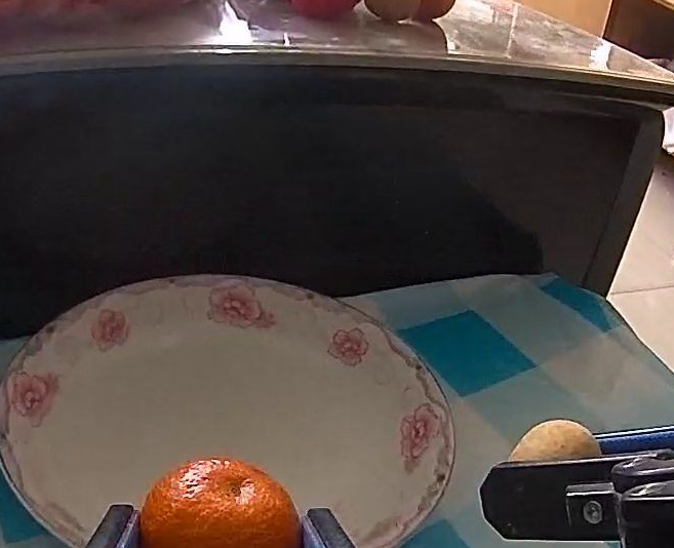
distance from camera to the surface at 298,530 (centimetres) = 14.1
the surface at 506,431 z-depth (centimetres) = 36.3
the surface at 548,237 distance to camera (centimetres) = 48.4
